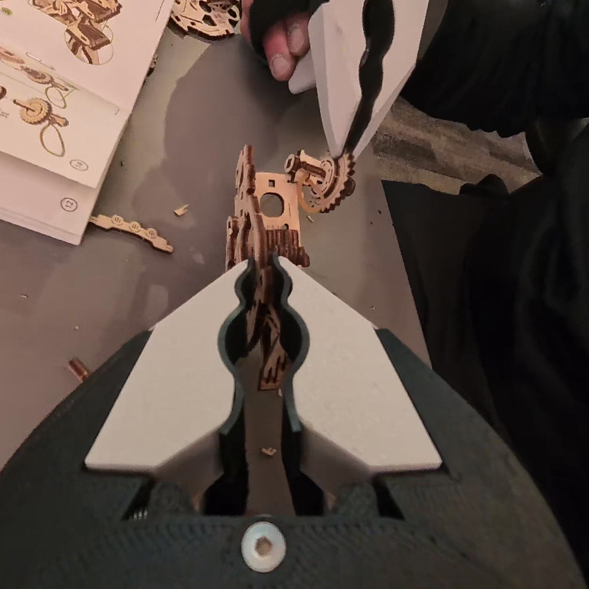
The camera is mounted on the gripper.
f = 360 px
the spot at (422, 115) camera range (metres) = 2.05
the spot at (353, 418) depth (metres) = 0.07
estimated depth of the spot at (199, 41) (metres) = 0.24
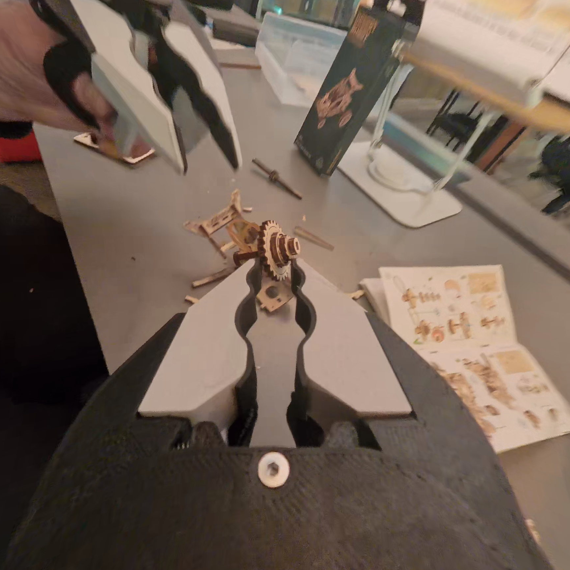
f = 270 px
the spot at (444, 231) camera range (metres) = 0.41
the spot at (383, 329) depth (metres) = 0.09
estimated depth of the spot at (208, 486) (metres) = 0.05
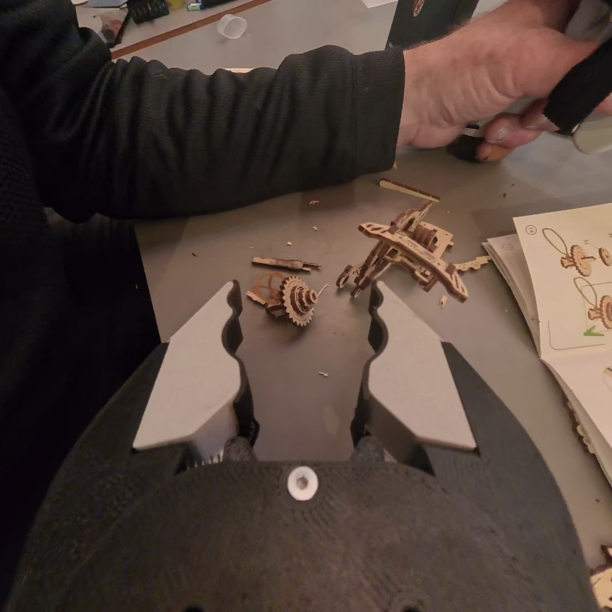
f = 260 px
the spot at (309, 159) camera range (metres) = 0.21
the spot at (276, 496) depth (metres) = 0.05
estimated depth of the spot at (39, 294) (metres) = 0.17
